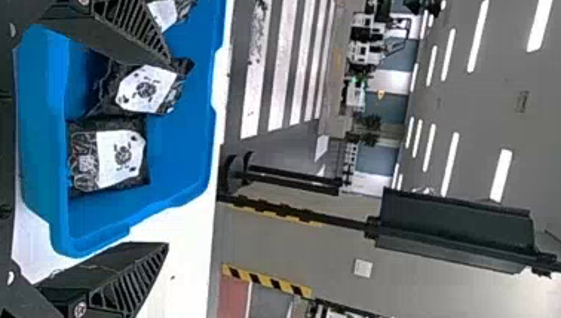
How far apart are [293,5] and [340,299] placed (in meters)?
2.95

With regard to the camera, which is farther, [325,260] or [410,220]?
[325,260]

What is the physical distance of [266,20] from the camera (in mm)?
2835

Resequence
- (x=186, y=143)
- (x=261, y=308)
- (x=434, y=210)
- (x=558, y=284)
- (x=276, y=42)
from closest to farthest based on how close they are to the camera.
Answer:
(x=186, y=143), (x=434, y=210), (x=558, y=284), (x=276, y=42), (x=261, y=308)

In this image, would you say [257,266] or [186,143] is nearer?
[186,143]

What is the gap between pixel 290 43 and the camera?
3665mm

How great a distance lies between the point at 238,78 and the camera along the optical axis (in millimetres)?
2508

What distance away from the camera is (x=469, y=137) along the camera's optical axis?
17.372 ft

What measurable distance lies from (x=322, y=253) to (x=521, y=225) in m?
1.38

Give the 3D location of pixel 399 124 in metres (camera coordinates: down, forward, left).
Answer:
(-1.251, 11.365, -4.265)

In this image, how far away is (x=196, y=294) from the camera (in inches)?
26.25

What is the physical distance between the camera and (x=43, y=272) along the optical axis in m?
0.32

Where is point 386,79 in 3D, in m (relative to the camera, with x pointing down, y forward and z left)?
(-2.814, 11.221, -3.749)

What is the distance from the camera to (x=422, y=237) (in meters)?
1.59

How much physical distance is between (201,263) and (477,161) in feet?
16.91

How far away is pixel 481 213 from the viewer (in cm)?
159.6

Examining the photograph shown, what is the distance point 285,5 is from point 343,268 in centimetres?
257.0

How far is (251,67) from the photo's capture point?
273.0 centimetres

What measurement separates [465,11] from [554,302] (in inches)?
264.37

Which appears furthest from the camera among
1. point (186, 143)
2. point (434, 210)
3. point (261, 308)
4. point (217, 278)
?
point (261, 308)

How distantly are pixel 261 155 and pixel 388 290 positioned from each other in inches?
69.31

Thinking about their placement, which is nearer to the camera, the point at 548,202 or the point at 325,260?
the point at 325,260

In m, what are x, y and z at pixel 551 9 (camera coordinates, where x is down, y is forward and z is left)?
(-1.626, 3.389, -2.946)
